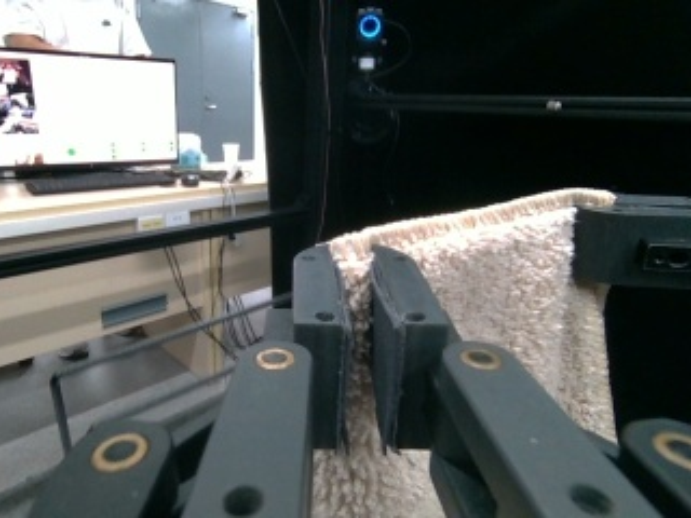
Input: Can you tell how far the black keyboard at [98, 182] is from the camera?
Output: 138.3 cm
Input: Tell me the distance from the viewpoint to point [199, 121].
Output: 427.7 cm
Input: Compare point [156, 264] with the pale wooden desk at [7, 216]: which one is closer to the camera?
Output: the pale wooden desk at [7, 216]
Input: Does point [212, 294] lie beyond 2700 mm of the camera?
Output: no
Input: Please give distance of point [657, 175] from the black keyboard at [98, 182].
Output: 143.8 cm
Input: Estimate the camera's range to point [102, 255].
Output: 94.9 cm
